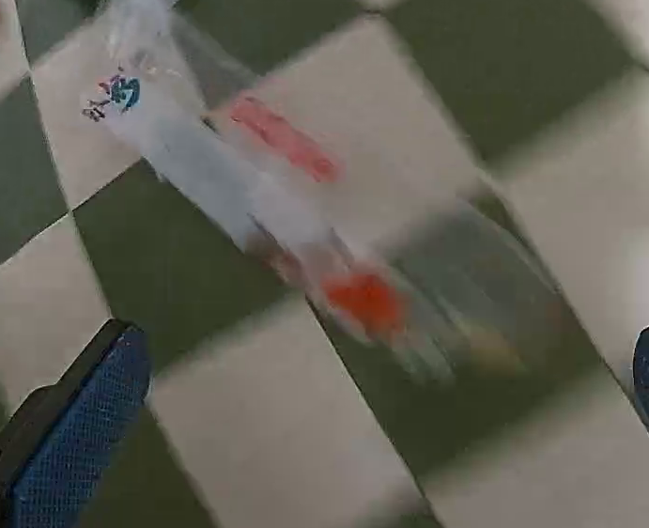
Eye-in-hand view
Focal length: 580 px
### Depth to the spot at [280, 315], please. Give it in inches. Leave out the unit.
7.2

### Can you tell how far the spot at [619, 40] is from the camera, in inches? Leave out the unit.
6.3

### What distance is there between the spot at [394, 507] and the spot at [342, 467], in inches? Leave out the unit.
0.8

### How far are the spot at [367, 115] and the spot at [487, 255] from each other, in inches? Leave out the unit.
2.3

### How far do you reckon the spot at [280, 315] is from the spot at [350, 192], in inches? Leave out the unit.
1.8

### The spot at [342, 467] is how far from the camera, in inches? Leave out the unit.
6.9

